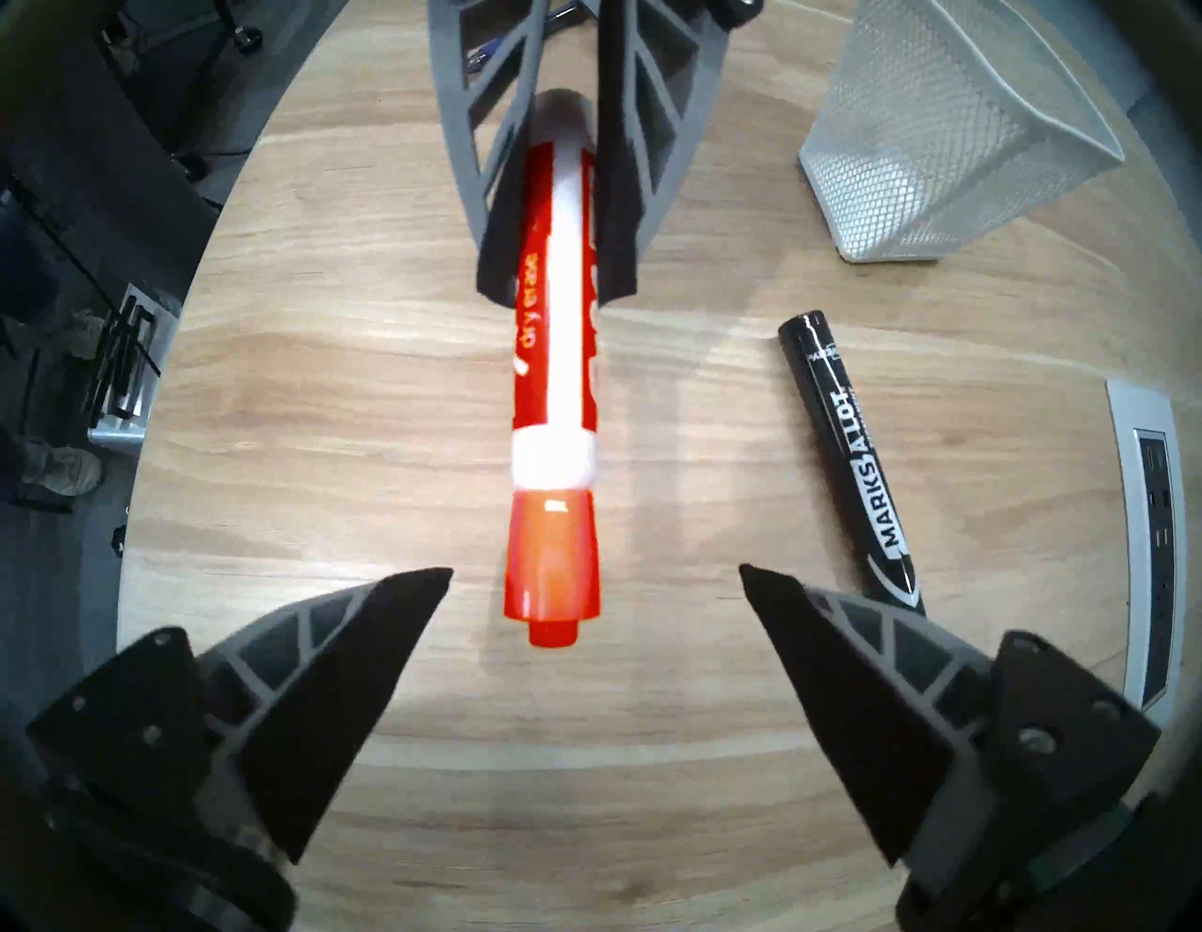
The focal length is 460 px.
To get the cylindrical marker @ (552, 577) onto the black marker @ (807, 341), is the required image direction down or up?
up
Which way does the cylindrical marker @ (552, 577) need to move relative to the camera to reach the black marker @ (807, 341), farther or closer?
farther
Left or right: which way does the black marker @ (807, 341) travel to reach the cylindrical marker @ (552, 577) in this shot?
left
